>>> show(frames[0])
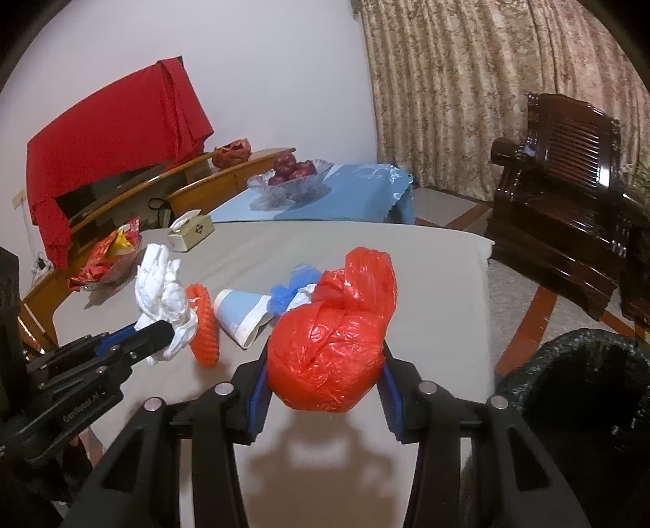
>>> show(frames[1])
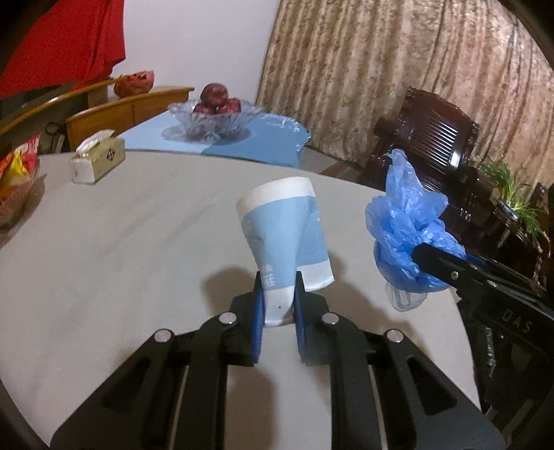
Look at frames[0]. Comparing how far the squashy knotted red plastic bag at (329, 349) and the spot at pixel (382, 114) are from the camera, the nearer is the squashy knotted red plastic bag at (329, 349).
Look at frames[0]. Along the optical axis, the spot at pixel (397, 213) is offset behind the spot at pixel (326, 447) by 0.82 meters.
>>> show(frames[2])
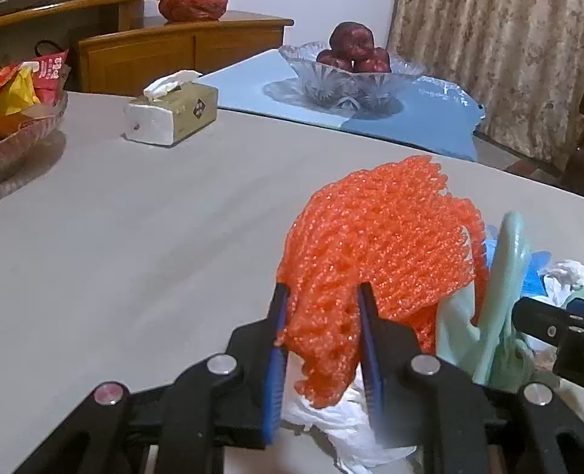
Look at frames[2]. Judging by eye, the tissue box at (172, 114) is 0.44 meters from the camera.
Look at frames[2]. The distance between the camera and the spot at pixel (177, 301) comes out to 0.27 meters.
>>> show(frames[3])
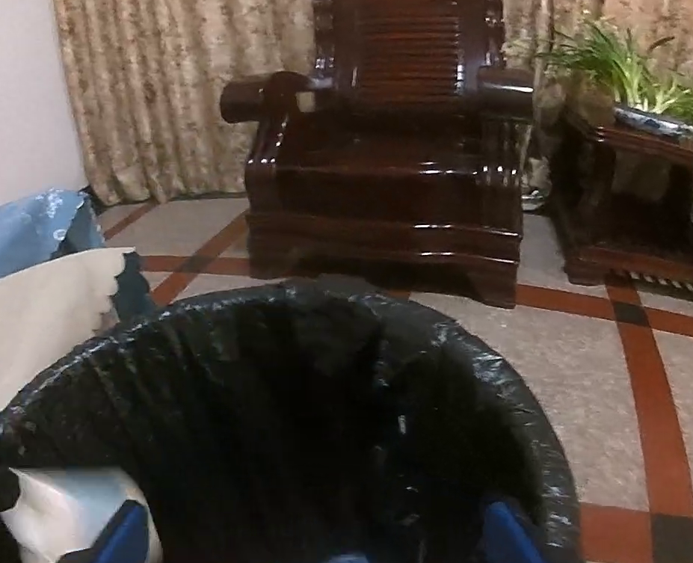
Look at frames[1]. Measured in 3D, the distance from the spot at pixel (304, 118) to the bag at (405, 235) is 2.25 meters.
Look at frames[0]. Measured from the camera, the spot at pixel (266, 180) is 0.75 meters away.
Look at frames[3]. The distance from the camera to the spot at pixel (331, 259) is 1.43 meters.
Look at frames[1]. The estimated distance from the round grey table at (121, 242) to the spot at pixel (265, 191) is 0.23 meters.
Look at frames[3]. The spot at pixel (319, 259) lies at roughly 1.44 meters from the camera.
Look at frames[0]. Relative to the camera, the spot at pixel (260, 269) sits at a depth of 0.45 meters.
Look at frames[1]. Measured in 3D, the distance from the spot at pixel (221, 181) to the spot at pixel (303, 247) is 0.28 meters.
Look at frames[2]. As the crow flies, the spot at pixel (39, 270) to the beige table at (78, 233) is 0.06 meters.
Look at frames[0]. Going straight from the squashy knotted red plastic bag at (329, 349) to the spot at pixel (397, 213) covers 1.01 meters.
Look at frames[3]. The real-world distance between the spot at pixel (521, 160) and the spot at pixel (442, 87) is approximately 0.59 meters.
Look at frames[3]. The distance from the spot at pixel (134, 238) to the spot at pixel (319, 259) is 1.02 meters.
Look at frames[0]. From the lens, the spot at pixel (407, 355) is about 0.26 meters away.
